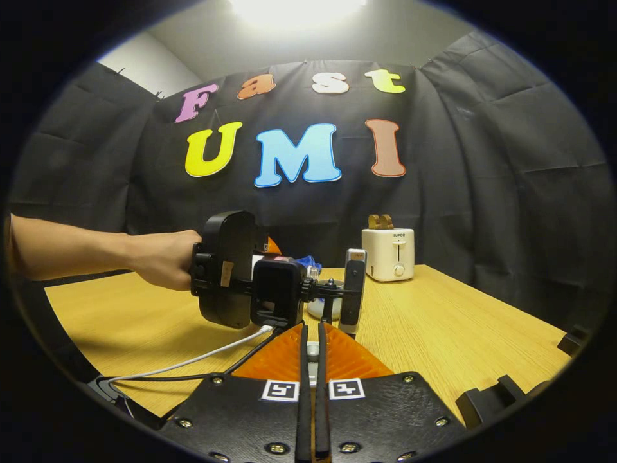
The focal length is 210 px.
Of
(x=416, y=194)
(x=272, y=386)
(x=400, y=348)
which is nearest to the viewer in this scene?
(x=272, y=386)

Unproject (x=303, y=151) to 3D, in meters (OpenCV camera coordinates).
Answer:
(-0.020, -0.371, 0.782)

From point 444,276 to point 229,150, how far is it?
100.6 cm

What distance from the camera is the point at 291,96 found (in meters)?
0.82

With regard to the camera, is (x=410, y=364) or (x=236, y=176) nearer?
(x=410, y=364)

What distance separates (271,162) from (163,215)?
1.895 ft

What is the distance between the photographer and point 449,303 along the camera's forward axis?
324 mm

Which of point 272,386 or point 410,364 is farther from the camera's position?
point 410,364

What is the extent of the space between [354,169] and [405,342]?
0.70 meters

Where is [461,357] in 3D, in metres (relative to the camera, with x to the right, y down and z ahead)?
(0.187, 0.172, 0.150)

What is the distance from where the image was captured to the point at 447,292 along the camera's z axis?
39.0cm

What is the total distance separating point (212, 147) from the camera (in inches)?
32.36

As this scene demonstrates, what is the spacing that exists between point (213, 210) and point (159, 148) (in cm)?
55.9

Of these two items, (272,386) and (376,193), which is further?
(376,193)

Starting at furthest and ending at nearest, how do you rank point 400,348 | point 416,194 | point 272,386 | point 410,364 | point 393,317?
point 416,194 → point 393,317 → point 400,348 → point 410,364 → point 272,386

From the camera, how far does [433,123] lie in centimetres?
69.6

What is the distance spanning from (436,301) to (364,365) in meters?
0.37

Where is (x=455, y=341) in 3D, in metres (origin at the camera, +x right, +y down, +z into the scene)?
(0.204, 0.171, 0.190)

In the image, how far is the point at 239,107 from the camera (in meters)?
0.84

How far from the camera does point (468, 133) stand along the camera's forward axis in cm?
57.7

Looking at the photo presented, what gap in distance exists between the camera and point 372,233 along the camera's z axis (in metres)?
0.57

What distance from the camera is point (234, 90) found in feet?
2.86

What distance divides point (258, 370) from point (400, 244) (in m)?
0.51
